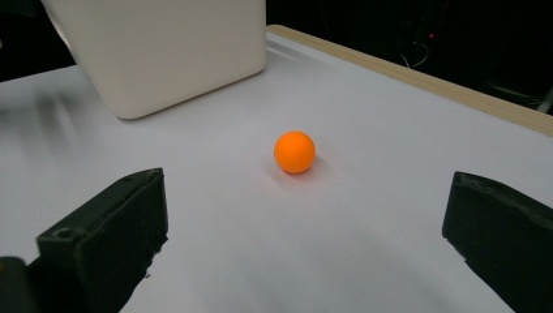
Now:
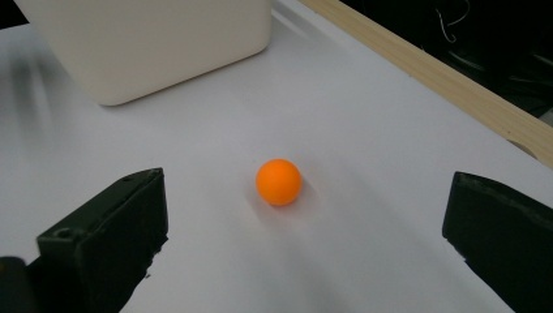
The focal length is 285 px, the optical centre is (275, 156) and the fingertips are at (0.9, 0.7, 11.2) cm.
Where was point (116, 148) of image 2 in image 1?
[138, 150]
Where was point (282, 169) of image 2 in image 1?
[298, 138]
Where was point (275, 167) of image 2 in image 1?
[293, 137]
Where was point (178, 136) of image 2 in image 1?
[193, 137]
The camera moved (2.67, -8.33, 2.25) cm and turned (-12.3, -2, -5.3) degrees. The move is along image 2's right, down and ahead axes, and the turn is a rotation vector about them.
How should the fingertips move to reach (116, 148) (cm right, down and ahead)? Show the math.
Match in image 1: (138, 150)
Lens distortion: small
Corrected for the turn = (138, 150) rotated by (12.3, 2, 5.3) degrees = (150, 76)
Parallax in y = 76 - 148 = -72 px
Pixels from centre = 76 - 156 = -80 px
Depth = (focal length * move down - pixels from centre * move ahead) / parallax = (285 * (-8.33) - (-80) * 2.25) / (-72) = (-2374.05 - (-180)) / (-72) = -2194.05 / (-72) = 30.5 cm
Right of the camera = (x - centre x) * depth / focal length = (116 - 275) * 30.5 / 285 = -17.0 cm
Down from the camera = (y - centre y) * depth / focal length = (148 - 156) * 30.5 / 285 = -0.9 cm
Offset = (right, down, depth) - fingertips = (-17.0, -0.9, 30.5) - (0.9, 0.7, 11.2) = (-17.9, -1.6, 19.3) cm
Between the fingers? no
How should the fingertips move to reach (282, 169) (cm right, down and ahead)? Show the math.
Match in image 1: (298, 138)
Lens distortion: small
Corrected for the turn = (298, 138) rotated by (12.3, 2, 5.3) degrees = (314, 77)
Parallax in y = 77 - 169 = -92 px
Pixels from centre = 77 - 156 = -79 px
Depth = (focal length * move down - pixels from centre * move ahead) / parallax = (285 * (-8.33) - (-79) * 2.25) / (-92) = (-2374.05 - (-177.75)) / (-92) = -2196.3 / (-92) = 23.9 cm
Right of the camera = (x - centre x) * depth / focal length = (282 - 275) * 23.9 / 285 = 0.6 cm
Down from the camera = (y - centre y) * depth / focal length = (169 - 156) * 23.9 / 285 = 1.1 cm
Offset = (right, down, depth) - fingertips = (0.6, 1.1, 23.9) - (0.9, 0.7, 11.2) = (-0.3, 0.4, 12.7) cm
Between the fingers? no
